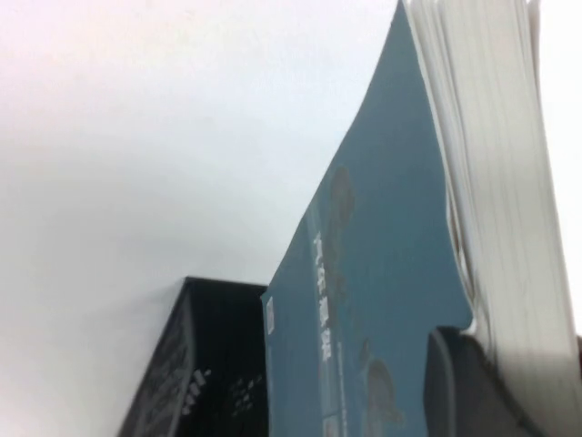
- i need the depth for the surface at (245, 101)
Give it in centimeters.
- 42.6 centimeters
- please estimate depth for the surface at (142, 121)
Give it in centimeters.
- 41.4 centimeters
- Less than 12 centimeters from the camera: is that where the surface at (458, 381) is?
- yes
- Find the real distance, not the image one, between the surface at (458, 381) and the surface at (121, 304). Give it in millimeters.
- 470 millimeters
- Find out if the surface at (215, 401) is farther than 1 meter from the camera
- no
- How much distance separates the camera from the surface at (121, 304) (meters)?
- 0.517 meters
